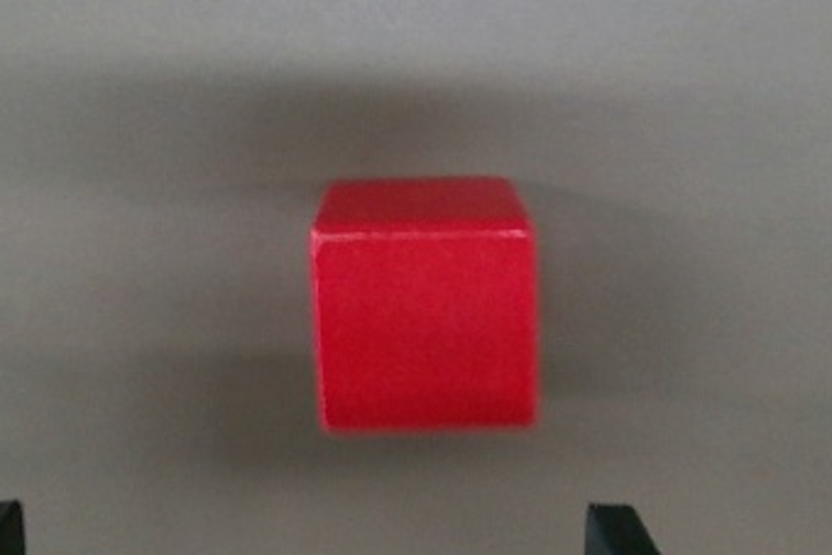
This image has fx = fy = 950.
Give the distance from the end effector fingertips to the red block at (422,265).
6.2 cm

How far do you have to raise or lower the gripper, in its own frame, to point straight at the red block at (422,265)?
up 3.7 cm

